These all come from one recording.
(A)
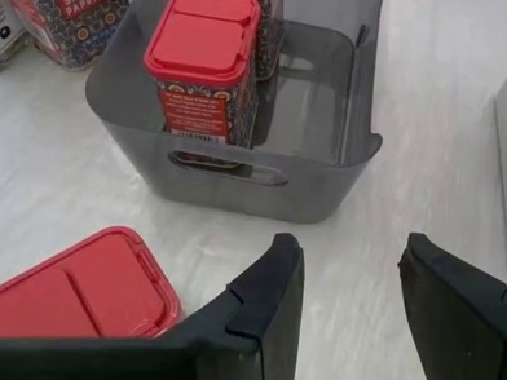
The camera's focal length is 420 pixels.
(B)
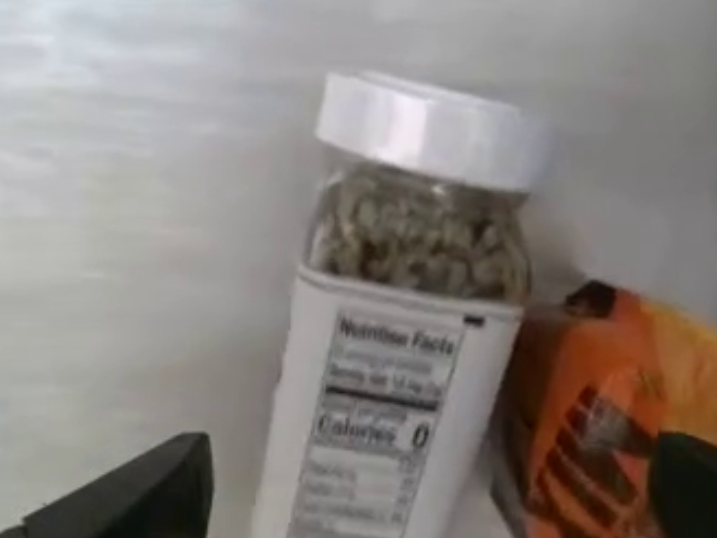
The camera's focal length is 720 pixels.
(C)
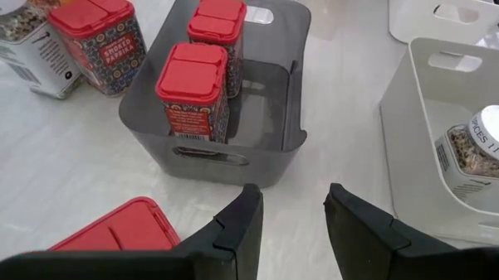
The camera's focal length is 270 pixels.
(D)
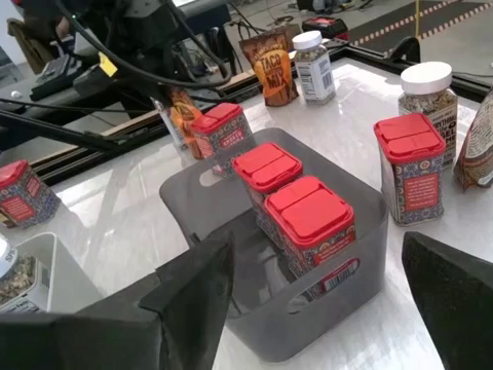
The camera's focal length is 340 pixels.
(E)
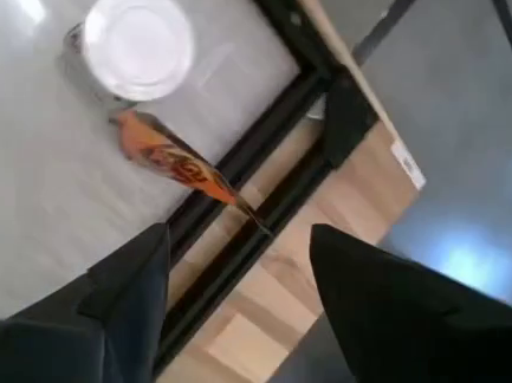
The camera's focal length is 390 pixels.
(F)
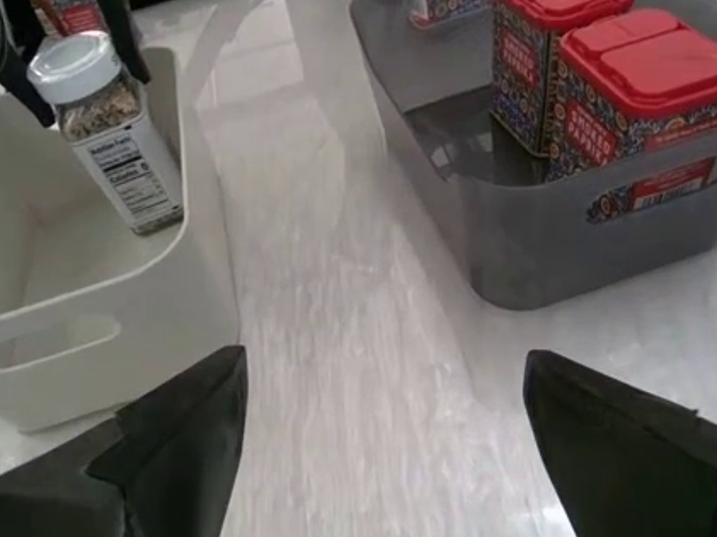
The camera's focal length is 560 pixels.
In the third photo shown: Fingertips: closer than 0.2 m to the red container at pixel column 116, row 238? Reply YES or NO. YES
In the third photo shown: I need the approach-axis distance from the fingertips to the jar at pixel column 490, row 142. 0.077 m
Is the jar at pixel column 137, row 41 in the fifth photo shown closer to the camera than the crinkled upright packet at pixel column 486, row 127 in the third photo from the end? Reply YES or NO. YES
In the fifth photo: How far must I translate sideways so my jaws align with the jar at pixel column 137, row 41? 0.038 m to the left
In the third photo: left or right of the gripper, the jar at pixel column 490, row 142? Right
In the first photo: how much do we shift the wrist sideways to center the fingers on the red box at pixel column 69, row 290 0.099 m to the left
